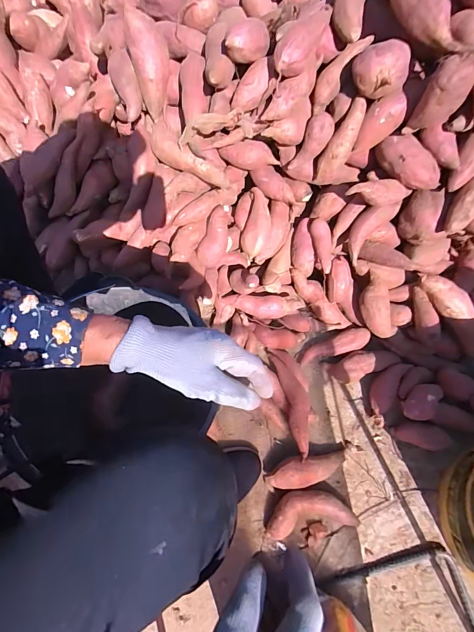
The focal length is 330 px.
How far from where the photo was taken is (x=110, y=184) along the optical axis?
701 millimetres

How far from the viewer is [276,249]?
674mm

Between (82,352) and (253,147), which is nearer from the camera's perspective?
(82,352)

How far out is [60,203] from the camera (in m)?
0.690

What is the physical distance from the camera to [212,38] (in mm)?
561

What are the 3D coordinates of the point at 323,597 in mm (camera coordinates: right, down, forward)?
(143, 467, 540)

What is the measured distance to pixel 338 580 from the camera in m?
0.588

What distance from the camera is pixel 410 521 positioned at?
24.69 inches

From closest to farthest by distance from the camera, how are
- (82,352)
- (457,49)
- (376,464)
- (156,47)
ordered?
1. (82,352)
2. (457,49)
3. (156,47)
4. (376,464)

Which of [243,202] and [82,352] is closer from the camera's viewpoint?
[82,352]

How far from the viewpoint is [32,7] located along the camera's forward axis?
2.700ft

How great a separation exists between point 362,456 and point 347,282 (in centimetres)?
35.1

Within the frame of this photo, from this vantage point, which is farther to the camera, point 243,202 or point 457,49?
point 243,202

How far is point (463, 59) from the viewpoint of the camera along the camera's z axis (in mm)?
440

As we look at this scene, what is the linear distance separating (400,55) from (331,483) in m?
0.722

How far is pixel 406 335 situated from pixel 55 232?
0.773 metres

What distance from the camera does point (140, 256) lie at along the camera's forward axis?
2.261 feet

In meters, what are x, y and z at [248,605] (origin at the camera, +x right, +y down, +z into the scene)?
(0.007, 0.185, 0.208)

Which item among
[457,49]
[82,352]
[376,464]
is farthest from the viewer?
[376,464]

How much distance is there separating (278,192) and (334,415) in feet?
1.530

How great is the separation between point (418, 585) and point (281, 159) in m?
0.831

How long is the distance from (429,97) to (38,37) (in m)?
0.872

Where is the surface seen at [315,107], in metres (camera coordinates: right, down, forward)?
(0.135, -0.359, 0.561)
